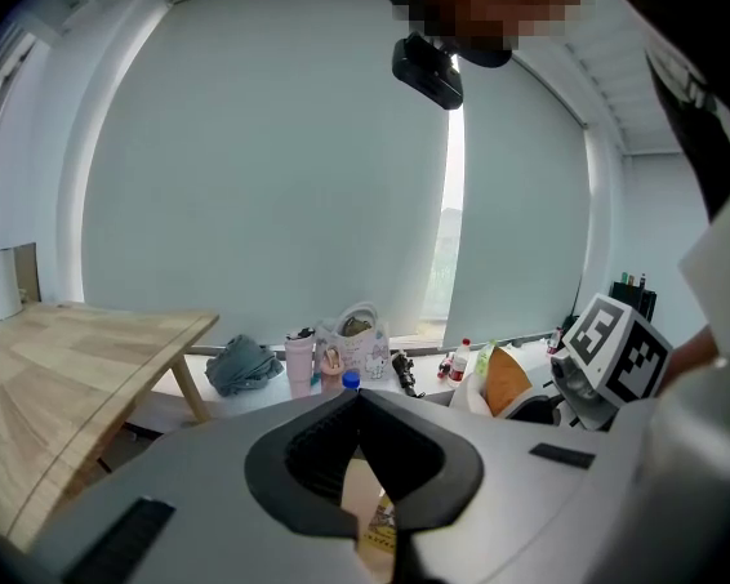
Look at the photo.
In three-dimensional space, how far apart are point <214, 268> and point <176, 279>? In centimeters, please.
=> 19.0 cm
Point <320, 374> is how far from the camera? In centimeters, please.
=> 71.4 cm
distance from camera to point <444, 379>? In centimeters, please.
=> 83.3 cm
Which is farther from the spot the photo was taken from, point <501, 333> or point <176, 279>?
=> Point <501, 333>
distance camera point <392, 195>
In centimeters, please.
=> 76.8 cm
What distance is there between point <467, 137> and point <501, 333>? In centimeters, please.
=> 110.9 cm
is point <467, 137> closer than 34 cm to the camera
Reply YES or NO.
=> NO
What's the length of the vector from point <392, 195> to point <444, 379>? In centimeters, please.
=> 86.1 cm
